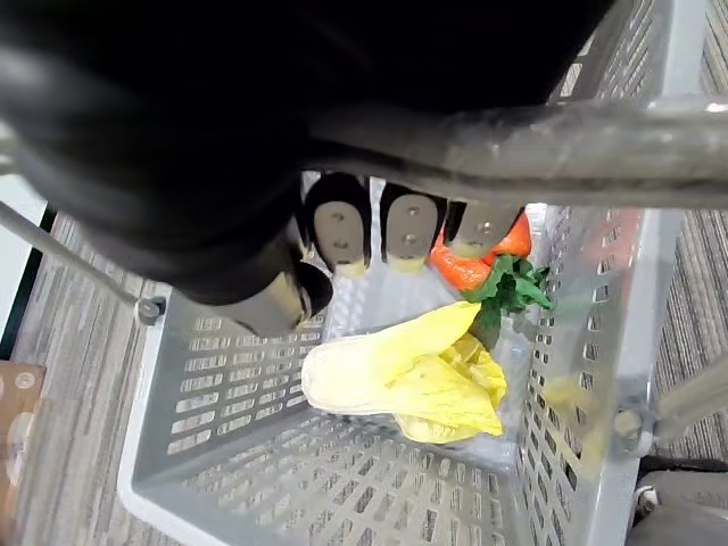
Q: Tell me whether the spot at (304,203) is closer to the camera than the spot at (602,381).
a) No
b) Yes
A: b) Yes
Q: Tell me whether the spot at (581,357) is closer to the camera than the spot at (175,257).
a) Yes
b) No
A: b) No
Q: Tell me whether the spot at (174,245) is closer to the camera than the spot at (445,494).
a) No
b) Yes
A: b) Yes
